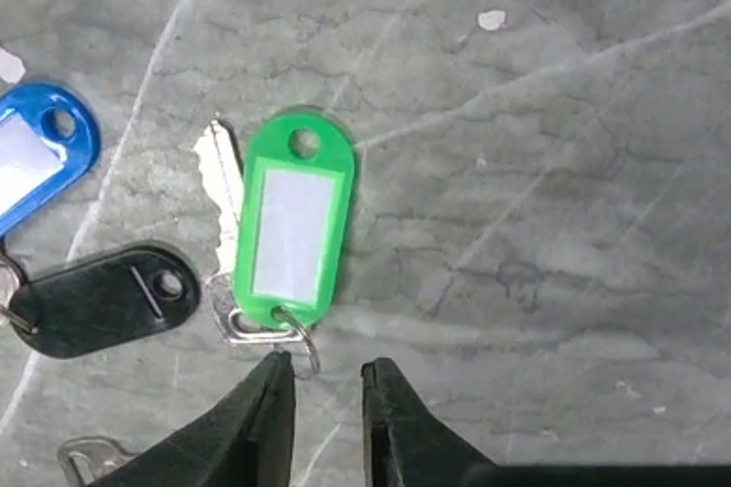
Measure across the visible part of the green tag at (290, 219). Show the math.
True size ≈ 2.2 cm
Opposite edges: (243, 215), (346, 224)
Size in pixels = √((346 - 243)² + (224 - 215)²) = 103 px
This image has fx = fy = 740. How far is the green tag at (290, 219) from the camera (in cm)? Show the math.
Depth = focal length · true size / size in pixels = 740 · 2.2 / 103 = 15.8 cm
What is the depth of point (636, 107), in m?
0.136
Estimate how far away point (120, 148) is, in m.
0.156
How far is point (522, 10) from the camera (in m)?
0.131
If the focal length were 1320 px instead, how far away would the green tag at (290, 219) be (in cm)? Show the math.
Depth = focal length · true size / size in pixels = 1320 · 2.2 / 103 = 28.2 cm
